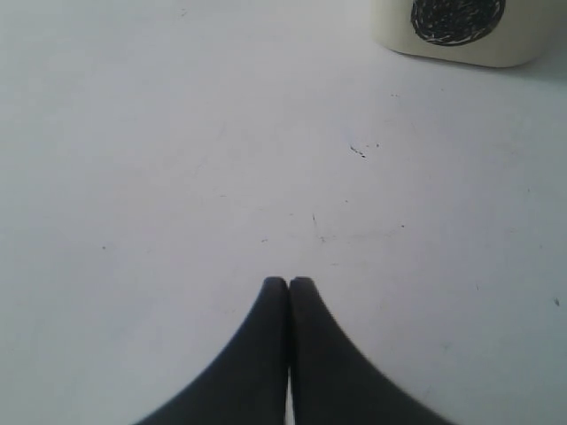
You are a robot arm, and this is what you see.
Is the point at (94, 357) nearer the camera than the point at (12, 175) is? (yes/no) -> yes
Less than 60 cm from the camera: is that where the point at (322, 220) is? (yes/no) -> yes
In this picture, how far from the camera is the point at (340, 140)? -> 32.1 cm
